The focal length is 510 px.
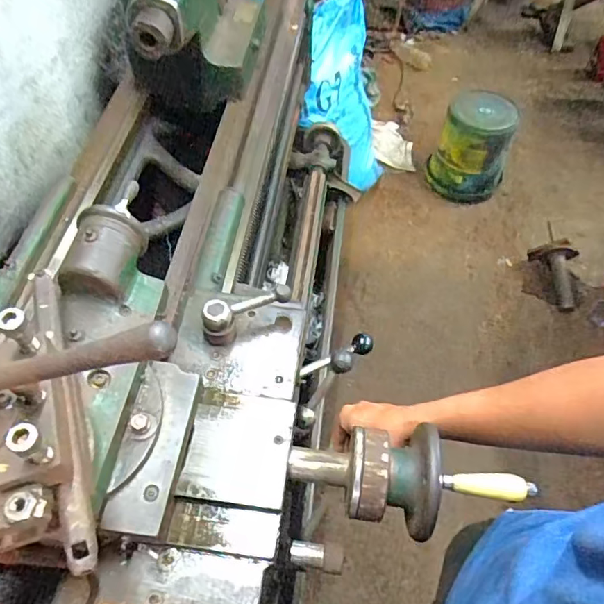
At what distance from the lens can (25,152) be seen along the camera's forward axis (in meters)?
1.74

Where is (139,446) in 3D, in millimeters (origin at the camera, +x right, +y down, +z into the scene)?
(-150, 134, 463)

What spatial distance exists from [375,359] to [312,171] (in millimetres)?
660

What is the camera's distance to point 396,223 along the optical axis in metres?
2.00

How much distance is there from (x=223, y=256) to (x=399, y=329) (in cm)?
108.1

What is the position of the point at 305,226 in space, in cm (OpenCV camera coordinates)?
(0.6, -16.7, 116.6)

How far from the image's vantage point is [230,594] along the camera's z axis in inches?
17.17

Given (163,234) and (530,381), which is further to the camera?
(163,234)

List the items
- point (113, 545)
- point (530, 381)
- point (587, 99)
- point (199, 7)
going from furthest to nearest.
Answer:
point (587, 99) > point (199, 7) > point (530, 381) > point (113, 545)

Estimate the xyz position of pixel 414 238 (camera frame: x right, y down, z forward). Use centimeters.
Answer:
(42.5, -23.7, 197.3)

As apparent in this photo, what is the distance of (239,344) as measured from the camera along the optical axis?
59.5 cm

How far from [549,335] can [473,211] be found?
23.36 inches

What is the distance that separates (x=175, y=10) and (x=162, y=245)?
33.9 centimetres

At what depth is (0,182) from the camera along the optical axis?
5.513 feet

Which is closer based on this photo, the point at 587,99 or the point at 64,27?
the point at 64,27

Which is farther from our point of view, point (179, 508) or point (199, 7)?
point (199, 7)

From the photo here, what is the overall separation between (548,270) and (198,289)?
5.129 feet

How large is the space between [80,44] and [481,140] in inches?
57.13

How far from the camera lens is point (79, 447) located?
0.39 m

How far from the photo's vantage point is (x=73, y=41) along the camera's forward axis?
5.868ft

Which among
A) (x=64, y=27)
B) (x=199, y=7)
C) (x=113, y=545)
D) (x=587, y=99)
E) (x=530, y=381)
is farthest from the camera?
(x=587, y=99)

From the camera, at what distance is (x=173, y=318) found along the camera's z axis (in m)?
0.65

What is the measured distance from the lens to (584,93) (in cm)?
243.9
